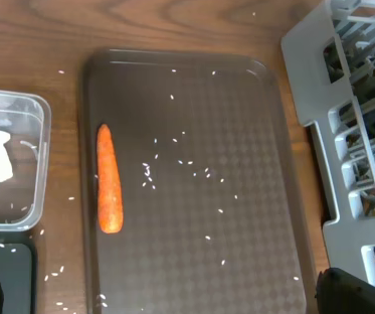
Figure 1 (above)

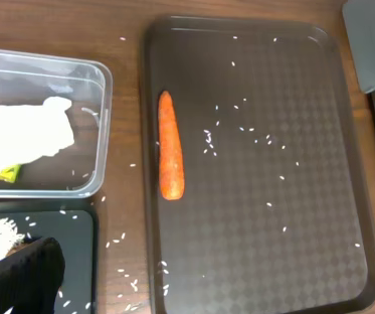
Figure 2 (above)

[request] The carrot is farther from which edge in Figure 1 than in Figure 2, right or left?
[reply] right
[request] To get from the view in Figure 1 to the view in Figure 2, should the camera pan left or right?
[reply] left
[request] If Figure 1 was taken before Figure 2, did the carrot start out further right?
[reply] no
